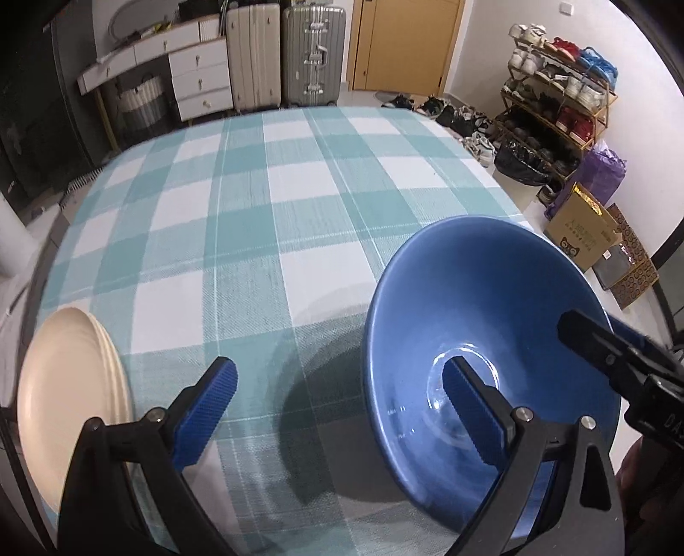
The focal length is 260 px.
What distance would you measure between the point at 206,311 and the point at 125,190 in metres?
0.28

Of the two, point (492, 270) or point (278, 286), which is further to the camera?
point (278, 286)

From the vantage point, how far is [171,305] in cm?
19.9

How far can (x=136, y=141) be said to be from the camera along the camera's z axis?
3.699 ft

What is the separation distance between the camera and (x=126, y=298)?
19.6 centimetres

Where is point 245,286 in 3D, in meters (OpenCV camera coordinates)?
(-0.080, 0.002, 0.215)

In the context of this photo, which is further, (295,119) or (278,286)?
(295,119)

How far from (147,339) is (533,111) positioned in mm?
1786

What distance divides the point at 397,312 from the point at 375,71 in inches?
90.95

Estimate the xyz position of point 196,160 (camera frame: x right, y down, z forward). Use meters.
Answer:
(-0.213, -0.185, 0.318)

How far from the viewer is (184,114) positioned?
44.90 inches

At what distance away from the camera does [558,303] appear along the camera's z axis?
0.13m

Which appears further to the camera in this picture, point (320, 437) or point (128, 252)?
point (128, 252)

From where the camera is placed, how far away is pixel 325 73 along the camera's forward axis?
1183mm

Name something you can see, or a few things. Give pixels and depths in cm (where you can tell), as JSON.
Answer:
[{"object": "white dresser", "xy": [196, 85], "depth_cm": 101.7}, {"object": "shoe rack", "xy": [560, 85]}, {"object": "cardboard box", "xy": [581, 235]}, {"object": "large blue bowl", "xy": [491, 342], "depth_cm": 16.6}, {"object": "teal checked tablecloth", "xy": [265, 222], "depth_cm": 25.5}]

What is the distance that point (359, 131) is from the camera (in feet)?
1.24

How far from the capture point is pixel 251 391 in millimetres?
170

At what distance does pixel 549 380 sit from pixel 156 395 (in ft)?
0.98
